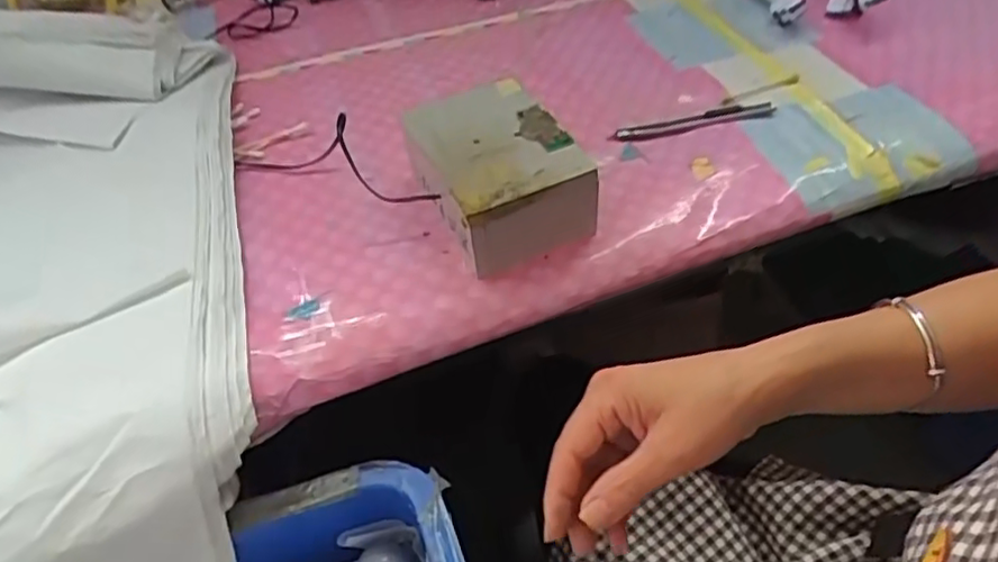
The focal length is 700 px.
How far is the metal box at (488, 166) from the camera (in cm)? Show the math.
Opposite edges: (472, 88), (541, 255)
Actual span: about 12.5 cm
Span in the image = sqrt((541 - 472)^2 + (255 - 88)^2) = 181 px
Distance = focal length * actual span / span in the image = 700 * 12.5 / 181 = 48.3 cm
